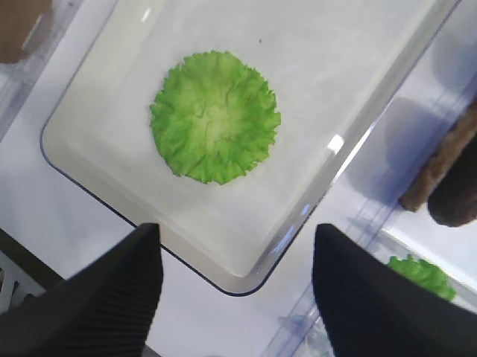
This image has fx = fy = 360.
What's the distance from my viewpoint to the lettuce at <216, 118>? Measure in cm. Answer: around 32.1 centimeters
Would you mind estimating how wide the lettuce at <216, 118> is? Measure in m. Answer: around 0.114 meters
